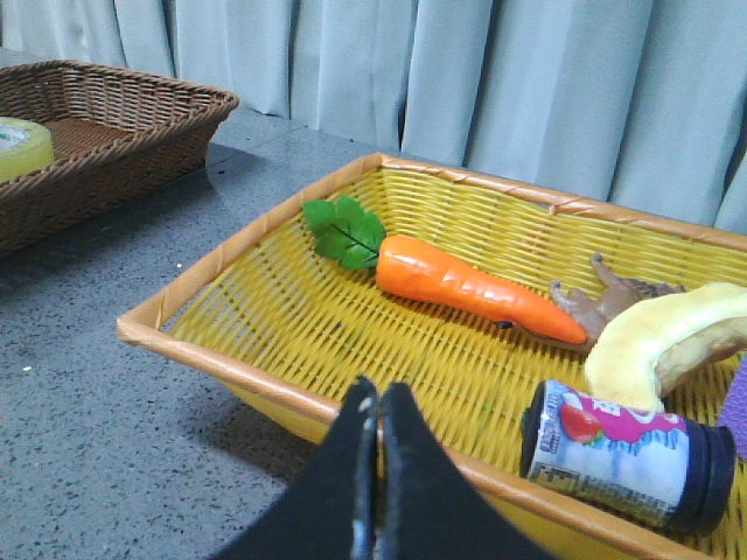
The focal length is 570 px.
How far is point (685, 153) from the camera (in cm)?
56.9
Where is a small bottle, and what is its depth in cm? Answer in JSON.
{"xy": [660, 467], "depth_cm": 23.5}
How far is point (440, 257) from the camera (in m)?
0.376
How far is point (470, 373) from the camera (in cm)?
33.5
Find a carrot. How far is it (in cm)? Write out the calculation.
Pixel: (413, 268)
Endpoints: (304, 212), (555, 340)
Apparent span = sqrt((555 - 304)^2 + (340 - 212)^2) = 282 px
Physical span ≈ 17.8 cm
Depth = focal length * physical span / apparent span = 570 * 17.8 / 282 = 36.0 cm
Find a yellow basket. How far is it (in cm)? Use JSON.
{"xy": [265, 315], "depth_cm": 32.7}
